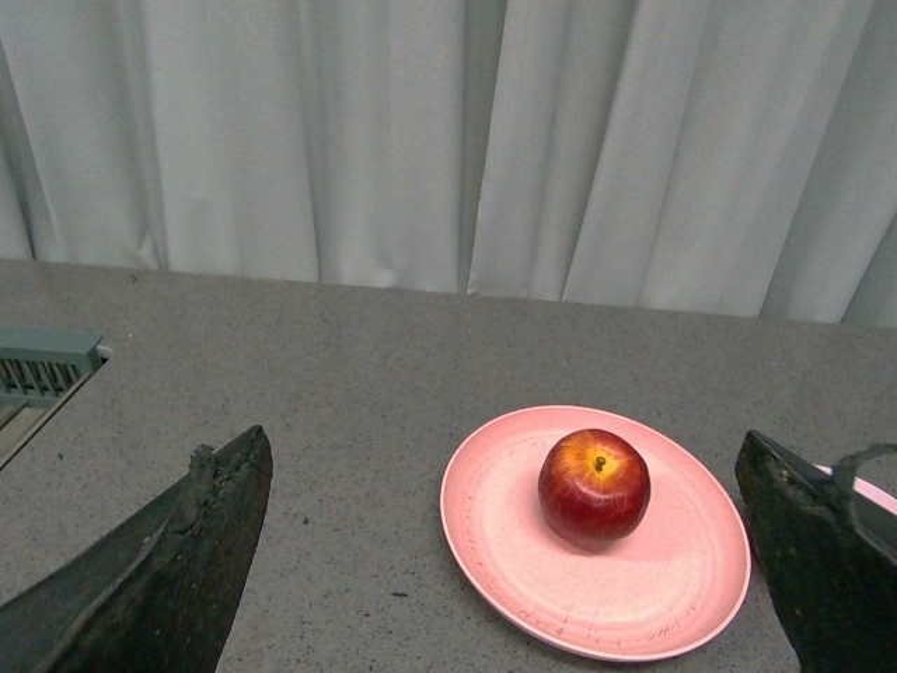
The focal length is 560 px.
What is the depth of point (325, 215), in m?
0.721
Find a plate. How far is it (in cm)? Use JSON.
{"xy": [649, 599], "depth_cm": 38.2}
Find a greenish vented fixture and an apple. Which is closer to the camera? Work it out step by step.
Greenish vented fixture: at (45, 363), depth ≈ 60.9 cm
Apple: at (593, 476), depth ≈ 38.4 cm
Depths: 38.4 < 60.9
Answer: apple
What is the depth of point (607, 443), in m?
0.402
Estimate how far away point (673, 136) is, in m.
0.620
